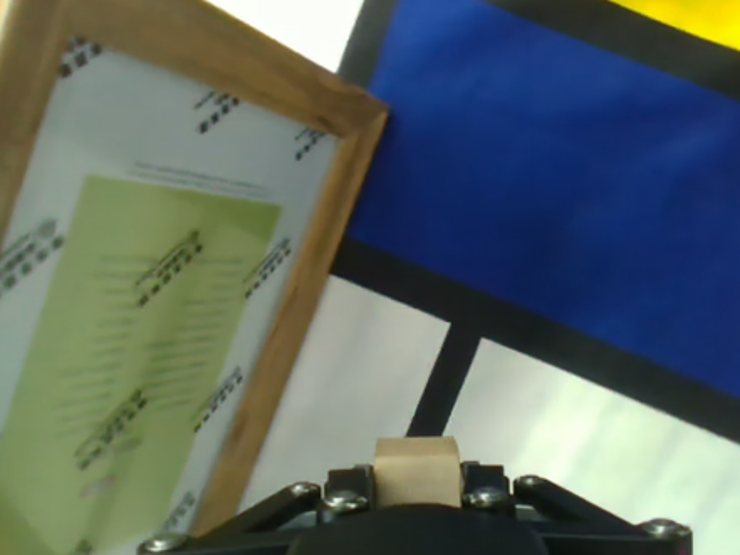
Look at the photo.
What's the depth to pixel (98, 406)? Estimated at 34.3 cm.
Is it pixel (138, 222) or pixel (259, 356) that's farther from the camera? Pixel (259, 356).
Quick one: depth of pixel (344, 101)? I'd estimate 40.3 cm.
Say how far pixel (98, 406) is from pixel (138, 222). It's about 8.7 cm.
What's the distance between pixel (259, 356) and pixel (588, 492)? Around 21.8 cm.
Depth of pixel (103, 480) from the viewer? Approximately 37.1 cm.
